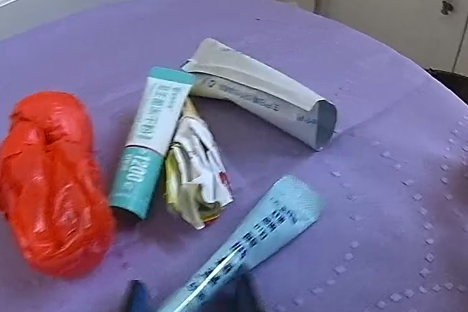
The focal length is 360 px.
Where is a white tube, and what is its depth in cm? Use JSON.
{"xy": [264, 97], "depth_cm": 16.2}
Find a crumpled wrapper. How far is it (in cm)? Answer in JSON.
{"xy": [196, 176], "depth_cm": 14.0}
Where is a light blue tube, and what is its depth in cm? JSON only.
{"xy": [243, 241], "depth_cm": 12.6}
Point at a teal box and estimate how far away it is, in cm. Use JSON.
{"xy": [151, 141], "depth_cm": 15.4}
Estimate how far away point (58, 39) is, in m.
0.280
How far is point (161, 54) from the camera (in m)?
0.243
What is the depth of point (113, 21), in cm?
29.4
